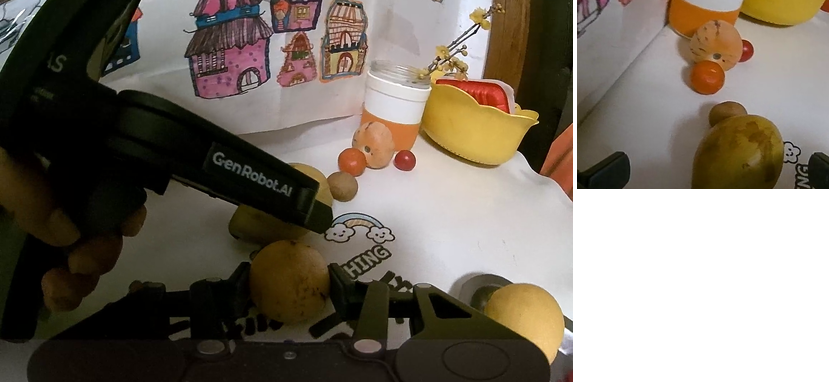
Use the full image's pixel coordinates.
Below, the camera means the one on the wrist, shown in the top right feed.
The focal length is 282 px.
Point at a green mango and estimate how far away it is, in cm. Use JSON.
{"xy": [737, 170], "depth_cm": 14.2}
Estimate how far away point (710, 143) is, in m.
0.157
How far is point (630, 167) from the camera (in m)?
0.173
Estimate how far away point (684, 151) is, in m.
0.195
